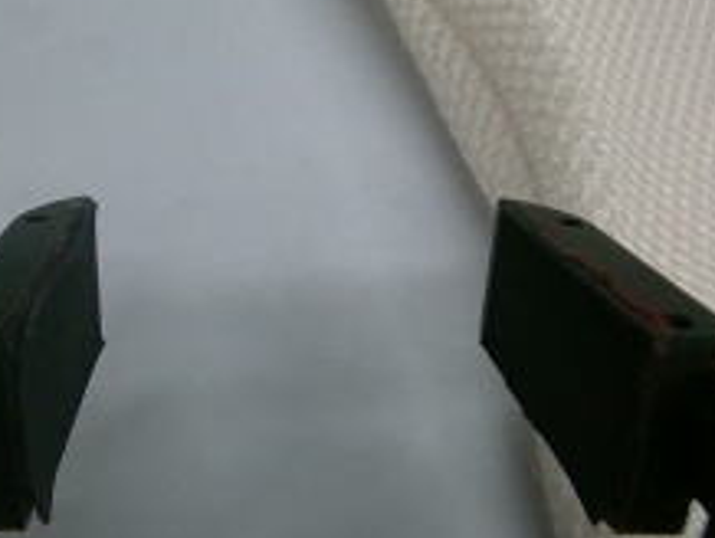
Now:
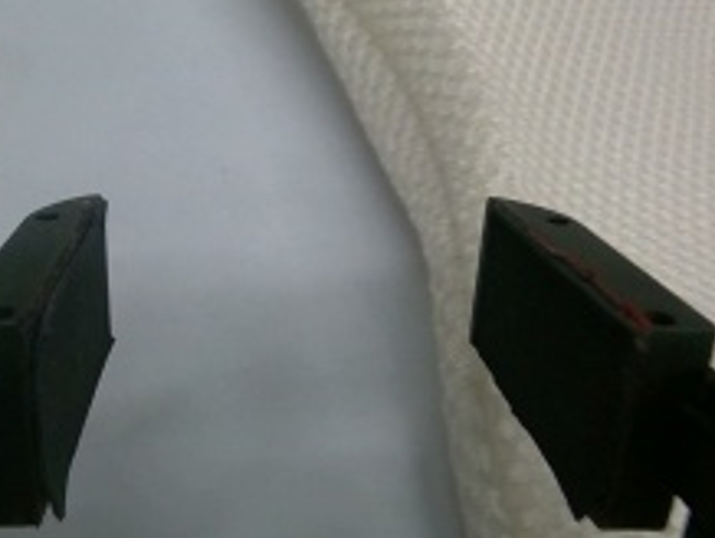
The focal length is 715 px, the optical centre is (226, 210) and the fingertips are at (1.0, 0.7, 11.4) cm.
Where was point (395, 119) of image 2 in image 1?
[480, 115]
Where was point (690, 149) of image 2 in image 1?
out of view
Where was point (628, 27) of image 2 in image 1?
out of view
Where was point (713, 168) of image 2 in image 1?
out of view
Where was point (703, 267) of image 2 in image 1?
out of view
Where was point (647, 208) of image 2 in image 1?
out of view
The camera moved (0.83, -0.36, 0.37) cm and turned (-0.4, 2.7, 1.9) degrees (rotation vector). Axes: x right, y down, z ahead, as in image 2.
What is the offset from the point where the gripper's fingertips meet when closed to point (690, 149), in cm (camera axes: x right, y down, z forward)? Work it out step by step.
In image 1: out of view, so can't triangulate
Estimated depth ~ 19.0 cm
Right of the camera ~ 12.5 cm
Down from the camera ~ -1.6 cm
From the fingertips = (right, down, depth) - fingertips = (12.5, -1.6, 19.0) - (1.0, 0.7, 11.4) = (11.5, -2.3, 7.6) cm
Between the fingers? no
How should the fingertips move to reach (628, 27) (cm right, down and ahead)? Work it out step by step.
In image 1: out of view, so can't triangulate
Estimated depth ~ 20.9 cm
Right of the camera ~ 11.9 cm
Down from the camera ~ -5.4 cm
From the fingertips = (right, down, depth) - fingertips = (11.9, -5.4, 20.9) - (1.0, 0.7, 11.4) = (10.9, -6.1, 9.5) cm
Between the fingers? no
